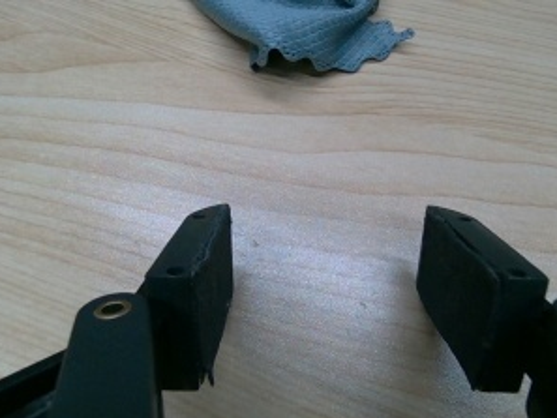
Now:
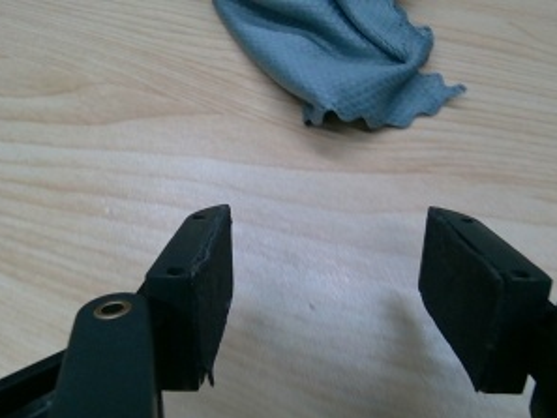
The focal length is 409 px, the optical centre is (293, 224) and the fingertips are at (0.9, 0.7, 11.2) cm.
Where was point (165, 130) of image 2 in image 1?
[107, 77]
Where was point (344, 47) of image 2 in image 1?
out of view
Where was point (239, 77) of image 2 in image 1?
[185, 26]
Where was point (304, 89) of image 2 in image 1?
[248, 29]
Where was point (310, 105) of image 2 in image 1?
[255, 48]
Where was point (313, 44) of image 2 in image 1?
out of view
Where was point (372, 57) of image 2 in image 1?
[320, 3]
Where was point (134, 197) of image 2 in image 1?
[72, 143]
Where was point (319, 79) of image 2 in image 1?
[263, 19]
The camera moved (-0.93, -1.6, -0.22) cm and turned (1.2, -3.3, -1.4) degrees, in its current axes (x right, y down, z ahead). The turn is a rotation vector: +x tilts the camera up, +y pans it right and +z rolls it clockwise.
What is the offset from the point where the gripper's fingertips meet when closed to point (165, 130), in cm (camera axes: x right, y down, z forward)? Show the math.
In image 1: (107, 77)
Lens distortion: small
Without the rotation = (107, 77) rotated by (-1.2, 3.3, 1.4) degrees = (139, 86)
Parallax in y = 86 − 130 = -44 px
Pixels from centre = 86 − 224 = -138 px
Depth = (focal length × move down − pixels from centre × move ahead) / parallax = (409 × (-1.6) − (-138) × (-0.22)) / (-44) = (-654.4 − 30.36) / (-44) = -684.76 / (-44) = 15.6 cm
Right of the camera = (x − centre x) × depth / focal length = (165 − 293) × 15.6 / 409 = -4.9 cm
Down from the camera = (y − centre y) × depth / focal length = (130 − 224) × 15.6 / 409 = -3.6 cm
Offset = (right, down, depth) − fingertips = (-4.9, -3.6, 15.6) − (0.9, 0.7, 11.2) = (-5.8, -4.3, 4.4) cm
Between the fingers? no
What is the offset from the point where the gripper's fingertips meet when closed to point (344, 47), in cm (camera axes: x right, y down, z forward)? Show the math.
In image 1: out of view, so can't triangulate
Depth by eye ≈ 16.4 cm
Right of the camera = (x − centre x) × depth / focal length = (344 − 293) × 16.4 / 409 = 2.0 cm
Down from the camera = (y − centre y) × depth / focal length = (47 − 224) × 16.4 / 409 = -7.1 cm
Offset = (right, down, depth) − fingertips = (2.0, -7.1, 16.4) − (0.9, 0.7, 11.2) = (1.1, -7.8, 5.2) cm
Between the fingers? no
